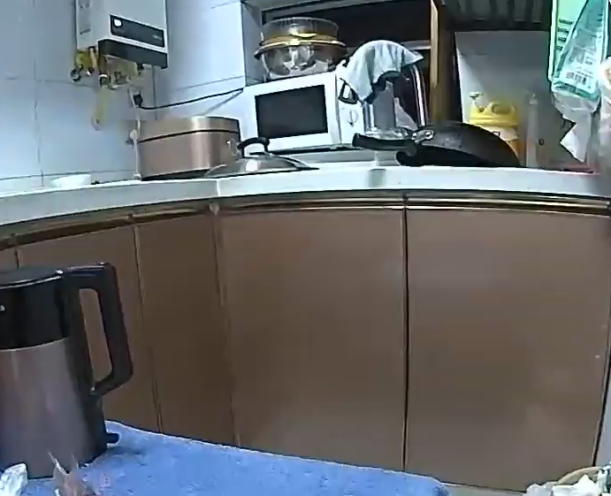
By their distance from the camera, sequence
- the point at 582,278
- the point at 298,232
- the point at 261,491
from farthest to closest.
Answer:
1. the point at 298,232
2. the point at 582,278
3. the point at 261,491

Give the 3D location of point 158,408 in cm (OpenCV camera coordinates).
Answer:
(-30.1, 32.3, 104.8)

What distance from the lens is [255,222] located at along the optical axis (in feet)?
4.106

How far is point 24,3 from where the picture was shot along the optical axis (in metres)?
1.358

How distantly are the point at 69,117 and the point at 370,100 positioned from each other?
892 mm

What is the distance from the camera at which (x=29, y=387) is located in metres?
0.541

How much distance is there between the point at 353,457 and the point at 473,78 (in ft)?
3.727

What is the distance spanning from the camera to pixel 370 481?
0.518 metres

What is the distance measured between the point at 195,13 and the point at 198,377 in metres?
1.343

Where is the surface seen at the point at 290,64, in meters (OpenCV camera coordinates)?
(-0.040, -0.615, 1.733)

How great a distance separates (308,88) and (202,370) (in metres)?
0.970

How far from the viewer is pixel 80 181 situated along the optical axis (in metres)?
1.384

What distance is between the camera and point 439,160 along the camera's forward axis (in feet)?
3.795

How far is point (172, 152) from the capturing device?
5.229ft

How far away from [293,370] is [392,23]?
1.253 metres

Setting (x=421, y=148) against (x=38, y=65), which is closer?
(x=421, y=148)

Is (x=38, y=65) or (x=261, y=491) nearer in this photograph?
(x=261, y=491)

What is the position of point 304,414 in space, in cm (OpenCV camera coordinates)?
(0.0, 39.6, 125.8)

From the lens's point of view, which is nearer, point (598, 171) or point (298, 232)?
point (598, 171)

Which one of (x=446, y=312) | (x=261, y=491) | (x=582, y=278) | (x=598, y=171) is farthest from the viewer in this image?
(x=446, y=312)

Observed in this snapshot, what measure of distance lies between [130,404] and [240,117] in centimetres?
114.0

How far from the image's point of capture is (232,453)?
0.602 m

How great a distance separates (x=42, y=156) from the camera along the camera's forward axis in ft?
4.755
